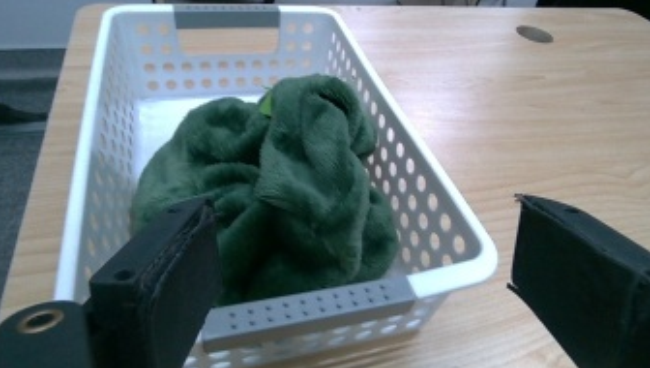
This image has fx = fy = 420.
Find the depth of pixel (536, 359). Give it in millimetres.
Looks like 228 mm.
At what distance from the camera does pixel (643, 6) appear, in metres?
1.153 m, roughly.
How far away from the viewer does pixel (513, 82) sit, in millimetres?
It's roughly 451 mm from the lens.
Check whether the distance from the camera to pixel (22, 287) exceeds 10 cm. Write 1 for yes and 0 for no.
1
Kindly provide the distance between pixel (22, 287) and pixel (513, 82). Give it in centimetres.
Looks like 46.0 cm.
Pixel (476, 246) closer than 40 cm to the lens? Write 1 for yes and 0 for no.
1
